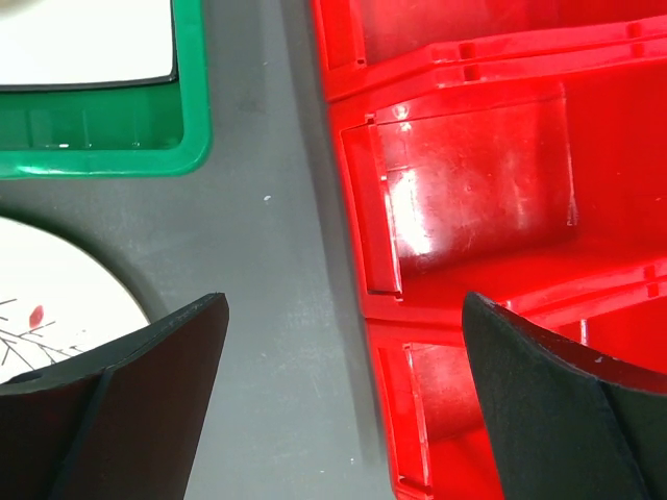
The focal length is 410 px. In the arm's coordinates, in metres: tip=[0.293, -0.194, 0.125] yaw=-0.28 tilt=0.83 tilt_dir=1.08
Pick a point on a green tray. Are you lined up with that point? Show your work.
Green tray: pixel (193, 116)
Spot straight below the gripper: (305, 271)
Offset right in the image ≈ -0.057 m
Offset up in the image ≈ 0.077 m
Image right, in the arm's axes = (cos(yaw), sin(yaw)) = (cos(-0.28), sin(-0.28)) = (0.961, -0.276)
Image up, in the arm's axes = (-sin(yaw), cos(yaw)) = (0.276, 0.961)
Move = offset right * image right + offset up * image up = -0.057 * (0.961, -0.276) + 0.077 * (0.276, 0.961) = (-0.034, 0.090) m
Target = tip + move = (0.293, -0.194) + (-0.034, 0.090) = (0.259, -0.104) m
Distance to move = sqrt((-0.034)^2 + 0.090^2) = 0.096 m
Lined up (within 0.02 m)? 0.096 >= 0.02, so no
